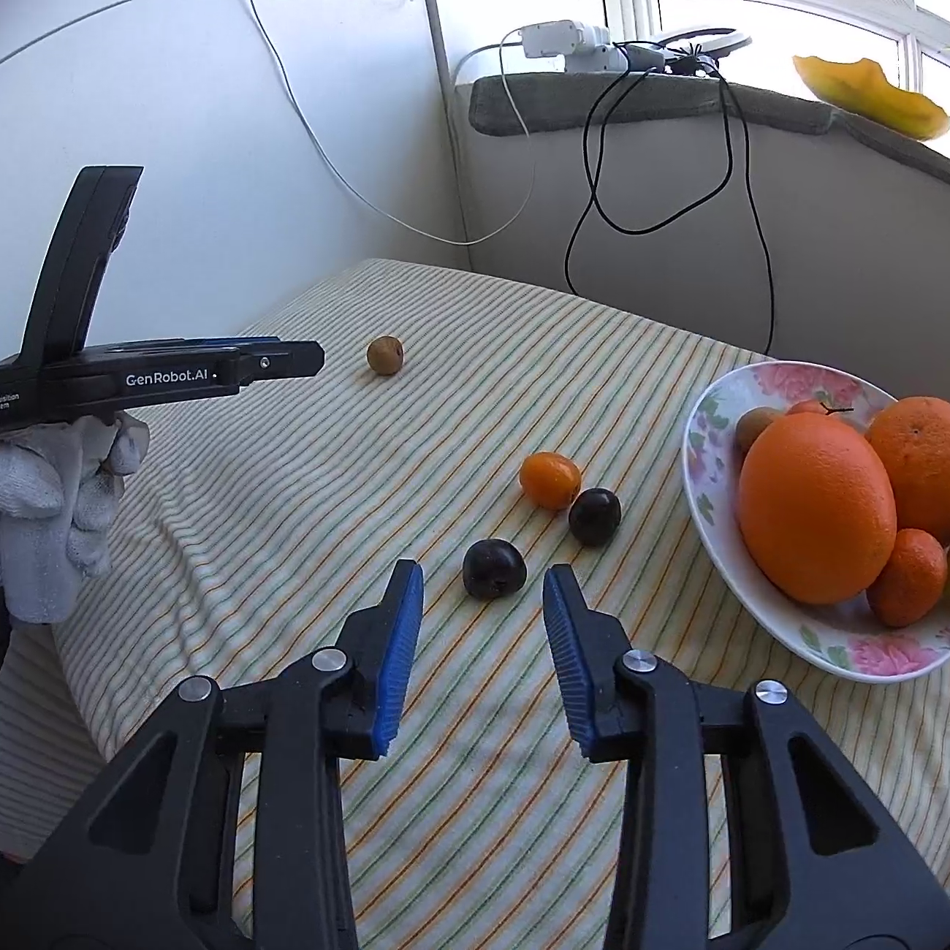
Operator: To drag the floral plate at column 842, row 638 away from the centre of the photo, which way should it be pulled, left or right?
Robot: right
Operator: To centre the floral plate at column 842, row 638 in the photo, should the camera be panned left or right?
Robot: right
